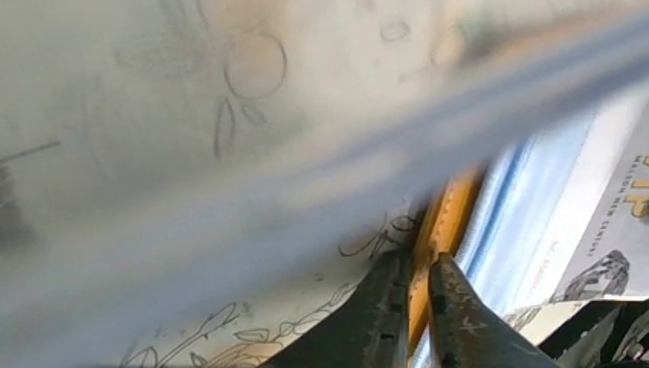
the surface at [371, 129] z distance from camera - 11.7 cm.
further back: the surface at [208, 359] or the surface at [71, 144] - The surface at [208, 359].
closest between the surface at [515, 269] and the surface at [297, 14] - The surface at [297, 14].
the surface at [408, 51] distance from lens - 11.2 cm.
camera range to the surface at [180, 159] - 9.6 cm.
